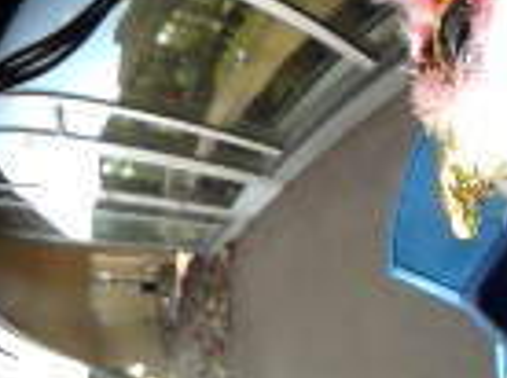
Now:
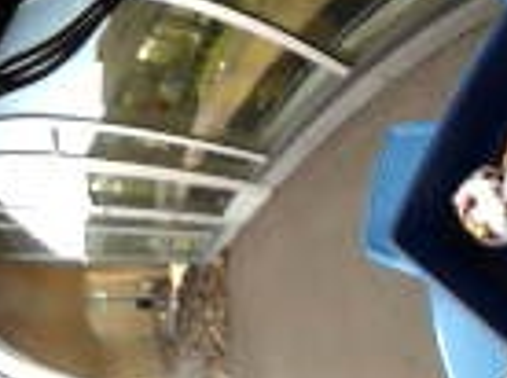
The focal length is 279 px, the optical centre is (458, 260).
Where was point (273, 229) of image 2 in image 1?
[283, 225]
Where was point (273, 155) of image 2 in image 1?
[288, 149]
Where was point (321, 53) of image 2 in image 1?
[348, 43]
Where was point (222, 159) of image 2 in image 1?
[234, 150]
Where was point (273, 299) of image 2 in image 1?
[279, 297]
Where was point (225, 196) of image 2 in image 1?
[235, 188]
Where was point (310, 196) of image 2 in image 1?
[324, 194]
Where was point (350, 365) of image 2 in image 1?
[357, 376]
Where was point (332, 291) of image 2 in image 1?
[342, 297]
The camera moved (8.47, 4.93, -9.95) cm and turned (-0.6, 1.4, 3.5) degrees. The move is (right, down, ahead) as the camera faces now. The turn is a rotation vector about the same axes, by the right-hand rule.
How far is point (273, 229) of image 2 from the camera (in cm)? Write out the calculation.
In image 1: (283, 225)
Lens distortion: too large to triangulate
Depth by eye ~ 225.6 cm
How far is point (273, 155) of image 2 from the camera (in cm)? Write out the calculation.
In image 1: (288, 149)
Lens distortion: too large to triangulate
Depth by eye ~ 181.4 cm
